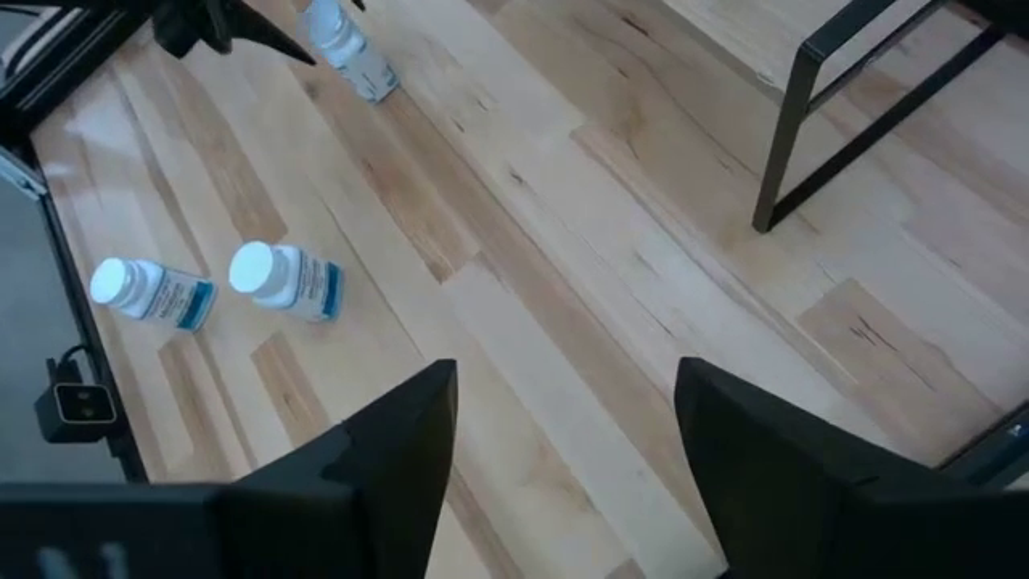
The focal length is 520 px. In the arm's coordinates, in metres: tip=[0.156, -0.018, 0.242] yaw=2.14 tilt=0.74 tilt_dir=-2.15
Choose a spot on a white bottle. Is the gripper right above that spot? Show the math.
White bottle: at (291, 282)
Where the gripper would land: (675, 433)
Offset right in the picture ≈ -0.261 m
Offset up in the picture ≈ 0.109 m
Picture right, in the arm's axes = (cos(yaw), sin(yaw)) = (cos(2.14), sin(2.14)) = (-0.539, 0.842)
Picture up, in the arm's axes = (-sin(yaw), cos(yaw)) = (-0.842, -0.539)
Move = offset right * picture right + offset up * picture up = -0.261 * (-0.539, 0.842) + 0.109 * (-0.842, -0.539) = (0.049, -0.279) m
Goal = tip + move = (0.156, -0.018) + (0.049, -0.279) = (0.205, -0.297) m
Length of the move = sqrt(0.049^2 + (-0.279)^2) = 0.283 m
Lined up (within 0.02 m)? 0.283 >= 0.02, so no
